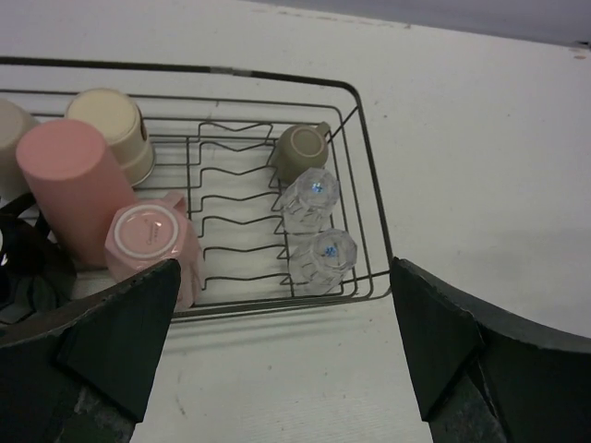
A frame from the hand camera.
Query: Pick the item nearer the photo's left edge: the black mug @ (38, 272) or the pink mug @ (150, 231)?
Result: The black mug.
Query: If you cut out the pink mug @ (150, 231) and the black mug @ (38, 272) and pasted them in a row reversing their left-to-right order, which would be leftmost, the black mug @ (38, 272) or the pink mug @ (150, 231)?
Result: The pink mug.
Query: If only the right half of the picture were blacked out, would the beige cup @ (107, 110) be mostly blacked out too?
Result: No.
Query: Would the horizontal pixel coordinate of the centre be larger than that of the beige cup?
Result: Yes.
